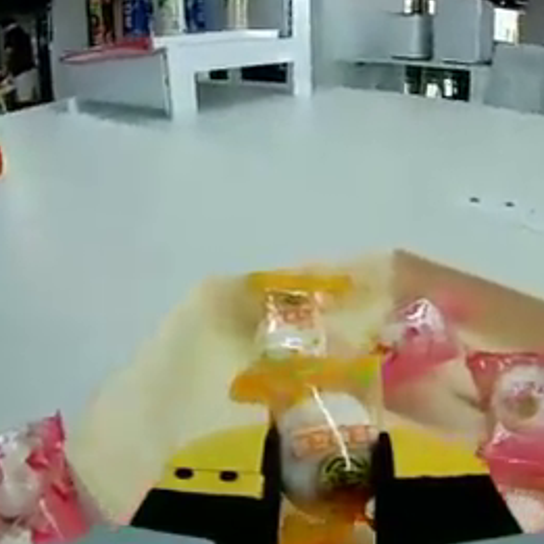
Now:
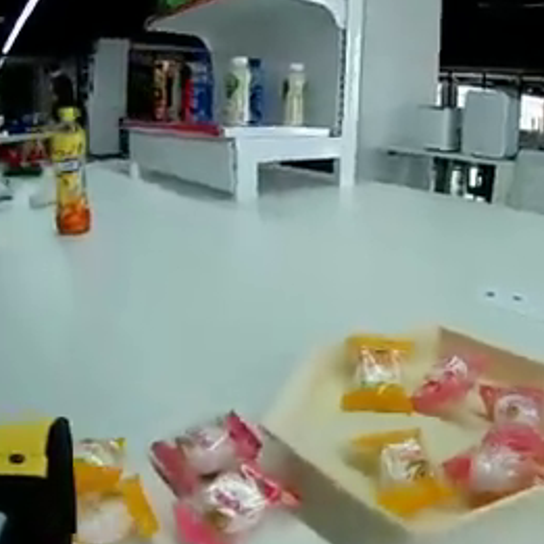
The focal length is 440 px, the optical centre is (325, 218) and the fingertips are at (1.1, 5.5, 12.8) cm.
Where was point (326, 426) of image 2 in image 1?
[203, 431]
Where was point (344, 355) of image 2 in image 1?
[241, 305]
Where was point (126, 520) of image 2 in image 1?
out of view
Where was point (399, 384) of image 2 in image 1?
[322, 355]
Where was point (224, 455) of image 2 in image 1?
[23, 492]
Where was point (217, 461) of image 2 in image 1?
[17, 500]
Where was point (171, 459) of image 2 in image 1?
out of view
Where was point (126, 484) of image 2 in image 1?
out of view
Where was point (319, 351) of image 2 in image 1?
[201, 301]
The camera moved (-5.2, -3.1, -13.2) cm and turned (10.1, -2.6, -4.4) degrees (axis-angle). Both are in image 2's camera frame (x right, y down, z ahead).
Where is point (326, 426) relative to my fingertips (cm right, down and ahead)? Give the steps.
Same point in image 1: (203, 431)
Lens distortion: too large to triangulate
Estimated depth ≈ 27.6 cm
Right of the camera ≈ 0.1 cm
Down from the camera ≈ 14.1 cm
From the fingertips = (right, down, depth) - fingertips = (0.1, 14.1, 27.6) - (1.1, 5.5, 12.8) = (-1.0, 8.6, 14.8) cm
Between the fingers? no
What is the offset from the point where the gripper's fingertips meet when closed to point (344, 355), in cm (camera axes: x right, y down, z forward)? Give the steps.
Same point in image 1: (241, 305)
Lens distortion: small
Without the rotation = (241, 305) rotated by (-10.1, 2.6, 4.4) degrees = (248, 382)
Parallax in x = 248 - 344 = -96 px
Pixels from centre = 248 - 325 = -77 px
Depth = (focal length · move right - pixels from centre · move ahead) / parallax = (440 · (-5.2) - (-77) · (-13.2)) / (-96) = (-2288 - 1016.4) / (-96) = -3304.4 / (-96) = 34.4 cm
Right of the camera ≈ 1.6 cm
Down from the camera ≈ 11.1 cm
From the fingertips = (right, down, depth) - fingertips = (1.6, 11.1, 34.4) - (1.1, 5.5, 12.8) = (0.5, 5.6, 21.6) cm
Between the fingers? no
